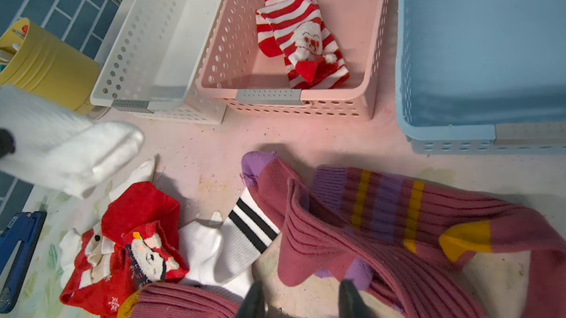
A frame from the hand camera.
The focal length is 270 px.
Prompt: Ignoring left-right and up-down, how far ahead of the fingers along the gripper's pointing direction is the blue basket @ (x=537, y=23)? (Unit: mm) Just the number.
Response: 243

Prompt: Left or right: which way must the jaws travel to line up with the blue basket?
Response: right

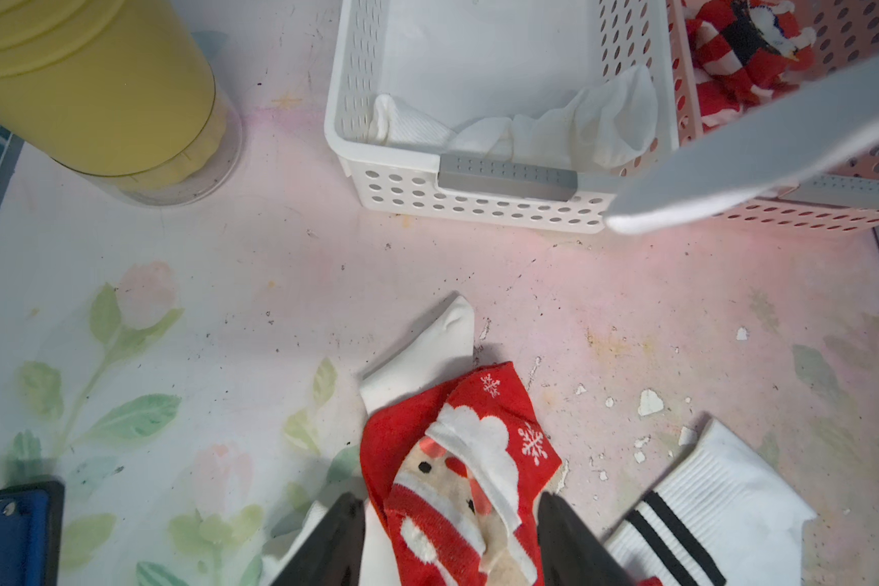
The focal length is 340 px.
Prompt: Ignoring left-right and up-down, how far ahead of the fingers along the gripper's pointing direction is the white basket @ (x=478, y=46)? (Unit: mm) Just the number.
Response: 313

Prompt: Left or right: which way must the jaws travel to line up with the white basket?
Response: right

